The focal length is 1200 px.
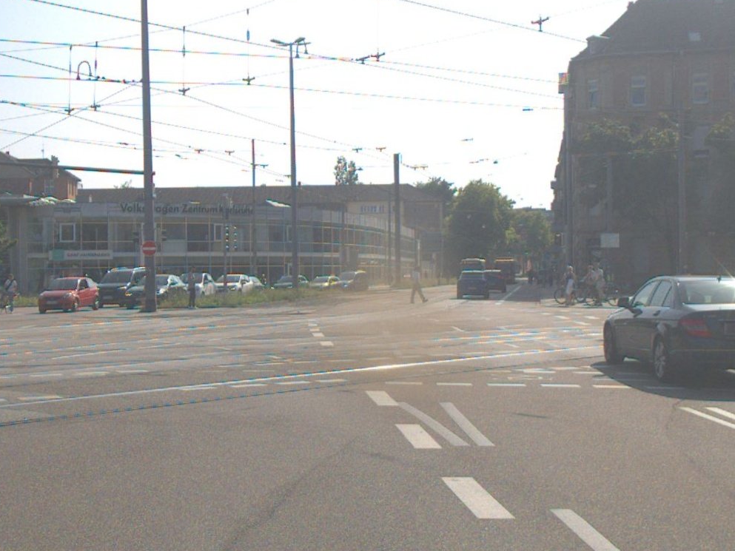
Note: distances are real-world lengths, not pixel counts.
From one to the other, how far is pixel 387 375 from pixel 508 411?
413 cm

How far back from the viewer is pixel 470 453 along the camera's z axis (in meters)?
10.6

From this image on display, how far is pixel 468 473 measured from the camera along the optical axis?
9714 millimetres

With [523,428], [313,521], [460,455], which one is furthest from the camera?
[523,428]

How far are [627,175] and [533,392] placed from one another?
6323 cm

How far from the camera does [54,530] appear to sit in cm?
720

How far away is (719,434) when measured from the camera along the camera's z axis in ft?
38.4

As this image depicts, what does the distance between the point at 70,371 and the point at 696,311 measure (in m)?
9.20

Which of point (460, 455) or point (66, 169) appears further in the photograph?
point (66, 169)

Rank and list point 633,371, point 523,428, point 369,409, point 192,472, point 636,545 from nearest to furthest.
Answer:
point 636,545, point 192,472, point 523,428, point 369,409, point 633,371

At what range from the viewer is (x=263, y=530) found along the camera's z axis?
290 inches

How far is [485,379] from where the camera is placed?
16.6 metres

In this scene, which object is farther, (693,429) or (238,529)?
(693,429)

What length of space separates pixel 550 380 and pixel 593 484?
756 cm

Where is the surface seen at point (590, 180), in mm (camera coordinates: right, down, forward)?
(13568, -5552, 74650)

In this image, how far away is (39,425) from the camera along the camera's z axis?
11743mm

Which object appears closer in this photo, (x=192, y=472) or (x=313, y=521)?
(x=313, y=521)

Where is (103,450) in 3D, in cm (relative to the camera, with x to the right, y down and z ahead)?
(-229, 145, 1020)

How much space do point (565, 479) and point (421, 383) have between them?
6918mm

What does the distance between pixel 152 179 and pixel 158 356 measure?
2659 cm

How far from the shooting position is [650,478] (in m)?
9.45

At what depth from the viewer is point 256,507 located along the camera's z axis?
8.07 m

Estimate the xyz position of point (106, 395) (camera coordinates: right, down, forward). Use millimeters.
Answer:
(-3247, 1429, 14690)
